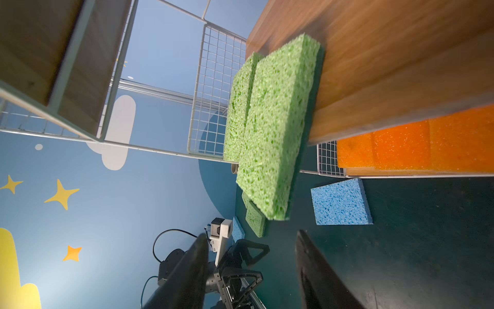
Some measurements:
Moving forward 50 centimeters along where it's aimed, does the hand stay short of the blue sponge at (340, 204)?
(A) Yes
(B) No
B

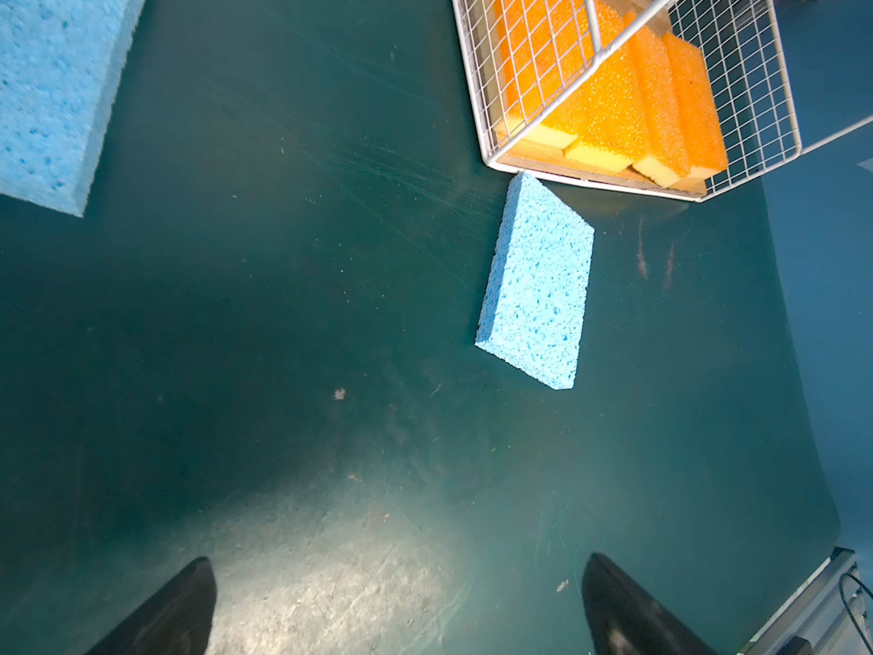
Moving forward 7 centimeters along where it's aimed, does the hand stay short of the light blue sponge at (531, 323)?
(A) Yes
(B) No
A

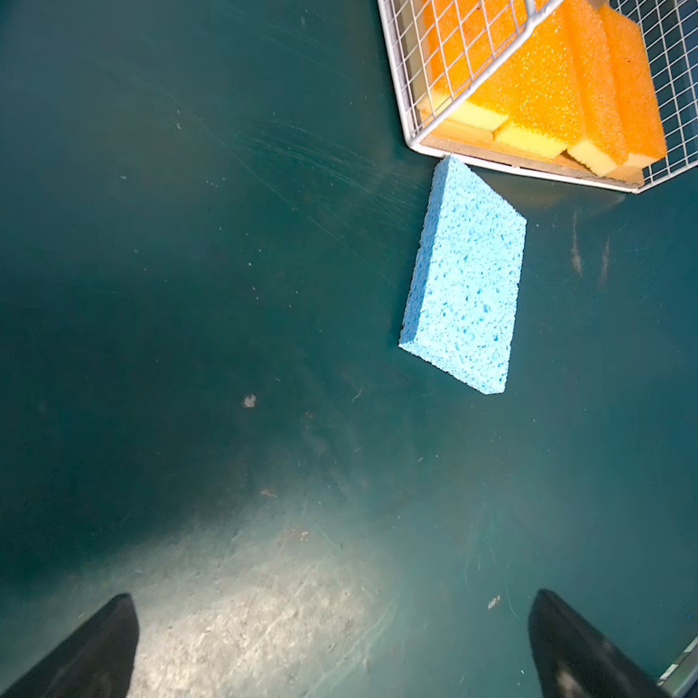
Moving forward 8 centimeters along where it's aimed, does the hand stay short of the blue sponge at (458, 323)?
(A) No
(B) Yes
B

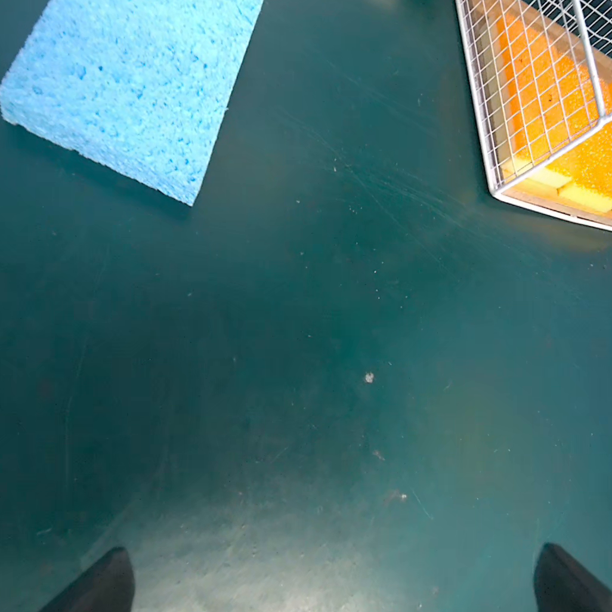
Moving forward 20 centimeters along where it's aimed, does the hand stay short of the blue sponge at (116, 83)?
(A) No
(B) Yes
A

